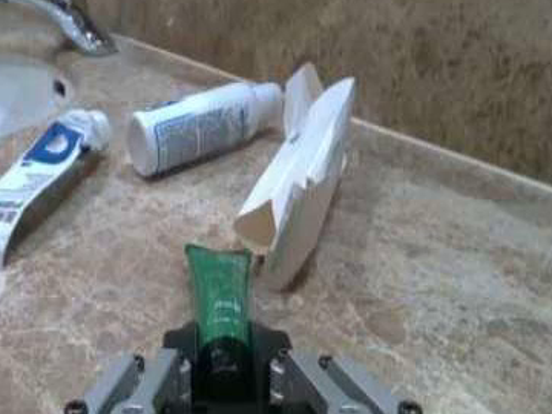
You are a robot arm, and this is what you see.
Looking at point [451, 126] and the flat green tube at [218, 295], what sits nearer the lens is the flat green tube at [218, 295].
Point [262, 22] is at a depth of 53.2 cm.
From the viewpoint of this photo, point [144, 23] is 68.8 cm away.
